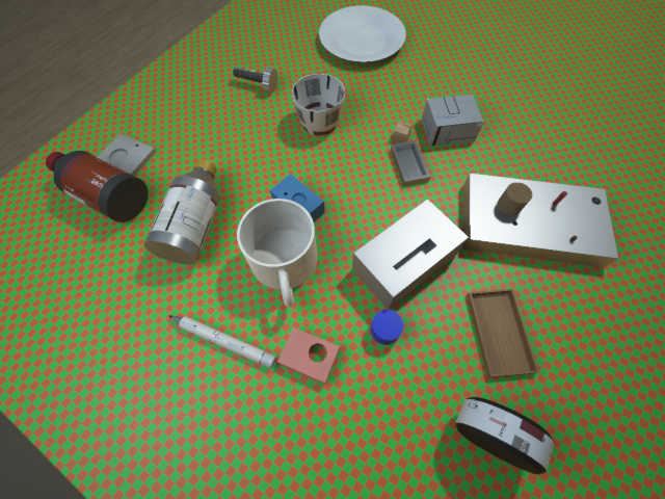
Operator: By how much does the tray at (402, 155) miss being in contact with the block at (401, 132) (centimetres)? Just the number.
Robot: 0.6
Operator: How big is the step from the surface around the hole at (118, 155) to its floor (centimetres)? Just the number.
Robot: 0.4
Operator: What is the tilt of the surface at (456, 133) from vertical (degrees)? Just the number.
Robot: 0
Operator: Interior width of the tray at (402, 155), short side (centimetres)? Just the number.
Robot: 3.0
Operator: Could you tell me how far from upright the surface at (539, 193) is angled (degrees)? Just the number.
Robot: 90
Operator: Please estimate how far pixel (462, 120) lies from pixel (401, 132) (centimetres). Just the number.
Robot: 9.1
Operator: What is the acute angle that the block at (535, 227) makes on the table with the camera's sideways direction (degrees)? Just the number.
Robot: 9
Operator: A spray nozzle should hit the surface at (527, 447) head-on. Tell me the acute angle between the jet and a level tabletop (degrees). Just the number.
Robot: 79
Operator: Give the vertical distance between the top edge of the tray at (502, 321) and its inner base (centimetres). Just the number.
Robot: 0.8
